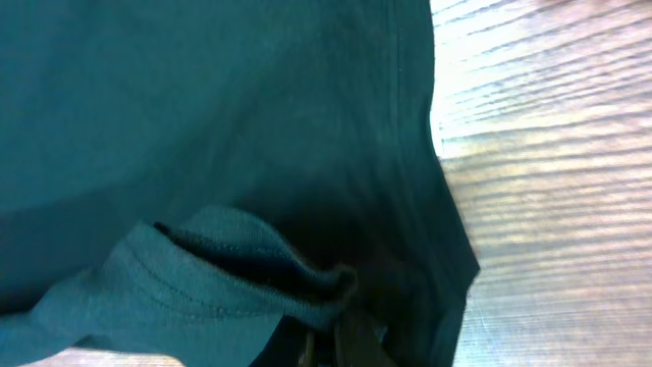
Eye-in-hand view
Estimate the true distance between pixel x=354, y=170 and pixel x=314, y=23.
93 mm

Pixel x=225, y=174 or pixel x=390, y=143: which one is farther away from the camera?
pixel x=225, y=174

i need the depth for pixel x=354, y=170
208 mm

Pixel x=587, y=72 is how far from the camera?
174 mm

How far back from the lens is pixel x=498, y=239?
196 mm

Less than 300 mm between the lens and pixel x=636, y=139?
yes

